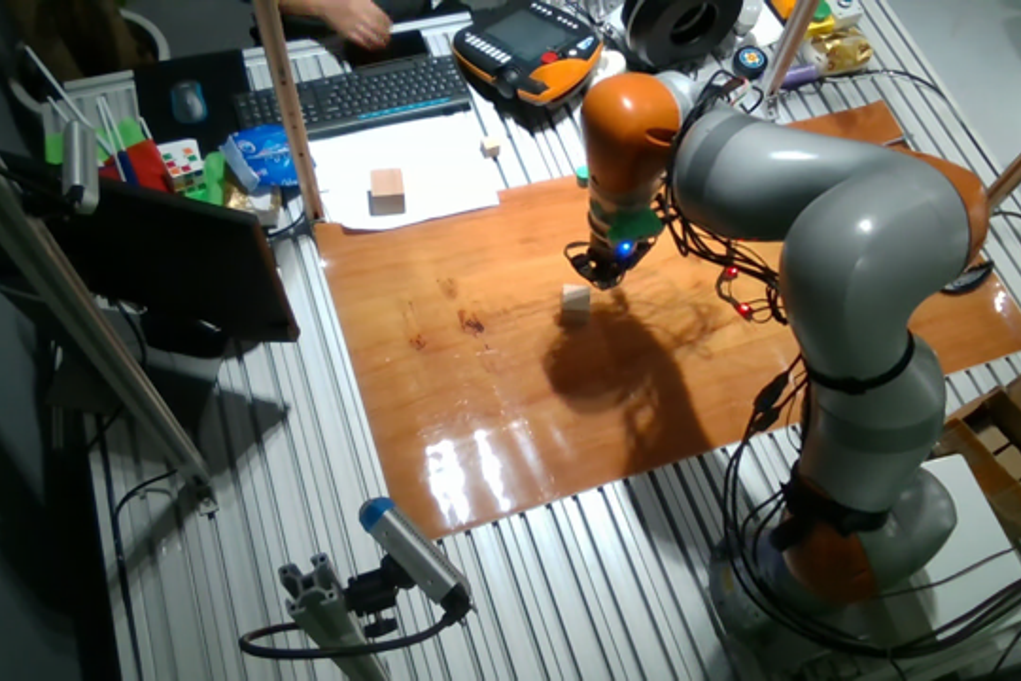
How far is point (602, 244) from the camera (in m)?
1.277
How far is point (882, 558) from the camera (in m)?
0.935
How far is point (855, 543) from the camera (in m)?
0.925
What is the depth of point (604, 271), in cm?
135.3
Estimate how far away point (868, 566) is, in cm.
93.6
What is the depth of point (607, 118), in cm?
103.2
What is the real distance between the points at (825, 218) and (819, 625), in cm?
62.4
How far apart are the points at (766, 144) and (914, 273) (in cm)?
21.9
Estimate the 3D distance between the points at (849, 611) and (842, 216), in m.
0.472
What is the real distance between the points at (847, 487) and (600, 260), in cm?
55.7
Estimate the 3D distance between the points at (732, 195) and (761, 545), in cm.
53.3
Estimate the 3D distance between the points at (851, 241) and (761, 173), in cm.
16.6
